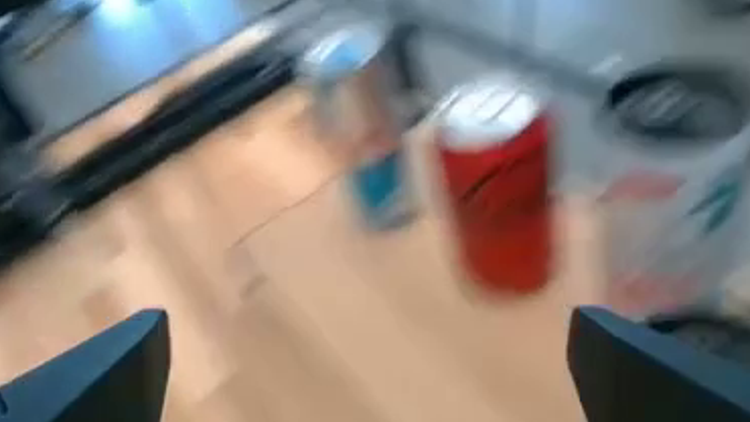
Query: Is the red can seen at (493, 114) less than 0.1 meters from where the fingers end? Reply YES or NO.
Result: NO.
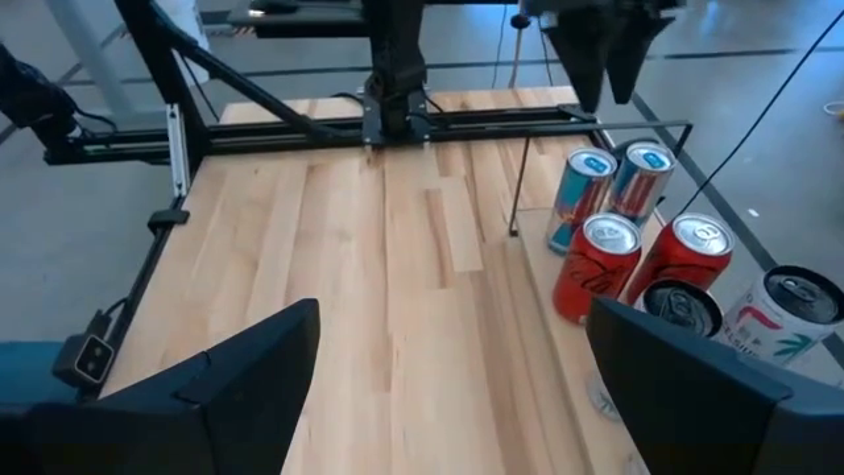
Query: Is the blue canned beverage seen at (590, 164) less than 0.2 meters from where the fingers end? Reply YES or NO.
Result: NO.
